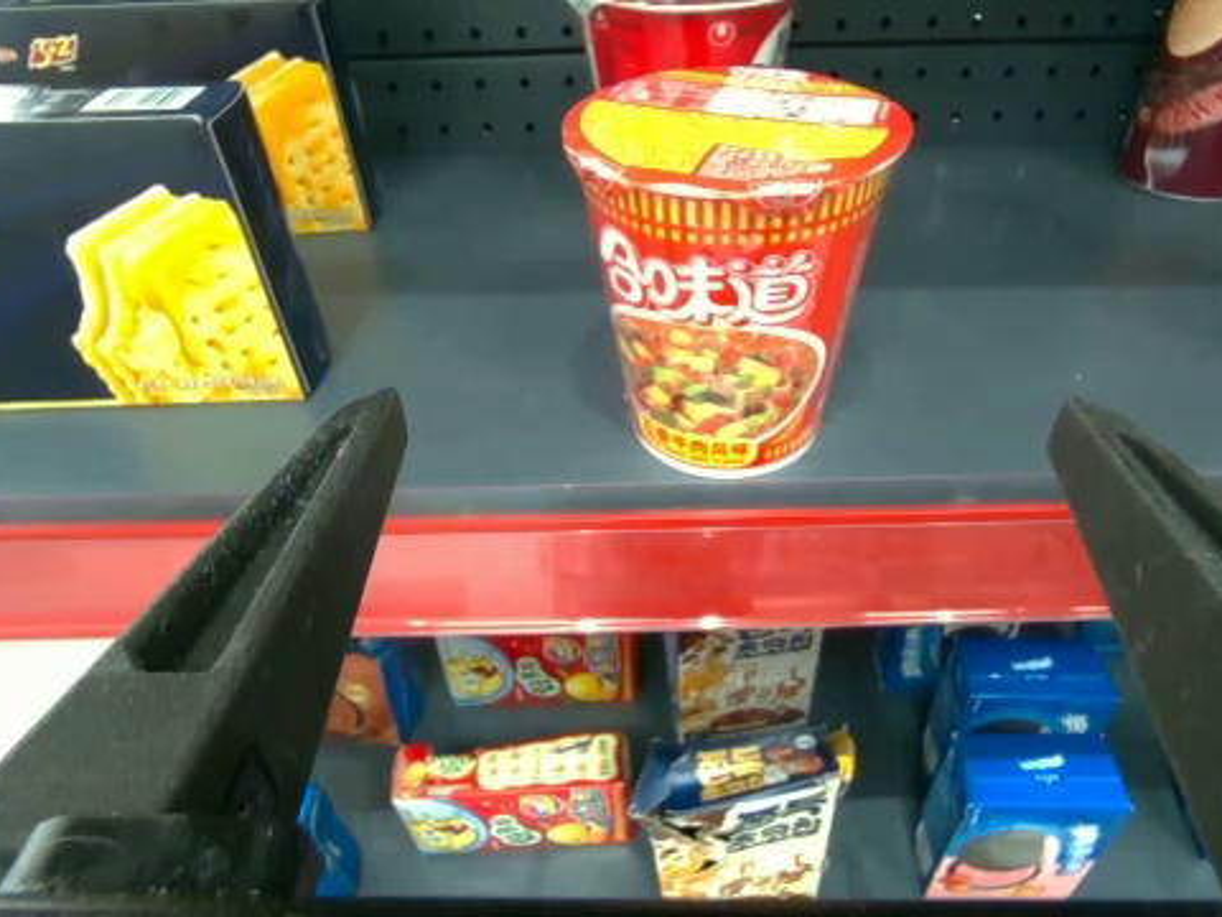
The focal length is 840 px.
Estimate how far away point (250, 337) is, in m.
0.270
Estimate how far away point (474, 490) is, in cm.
24.8
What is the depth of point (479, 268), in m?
0.356
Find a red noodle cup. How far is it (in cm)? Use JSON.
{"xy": [734, 268], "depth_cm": 20.1}
